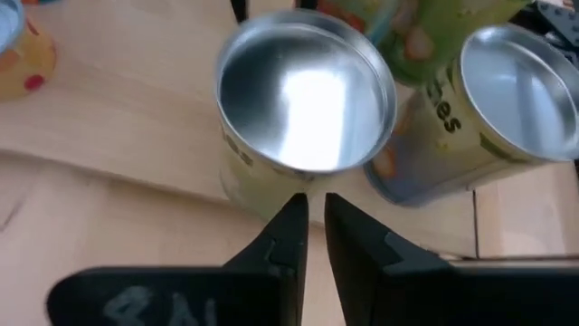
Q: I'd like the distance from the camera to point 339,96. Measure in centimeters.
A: 10.6 centimeters.
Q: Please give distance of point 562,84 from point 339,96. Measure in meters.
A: 0.117 meters.
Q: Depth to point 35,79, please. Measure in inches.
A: 7.0 inches.
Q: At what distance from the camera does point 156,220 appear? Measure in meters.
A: 0.210 meters.
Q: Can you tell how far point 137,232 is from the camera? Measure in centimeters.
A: 20.5 centimeters.
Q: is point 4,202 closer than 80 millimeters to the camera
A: No.
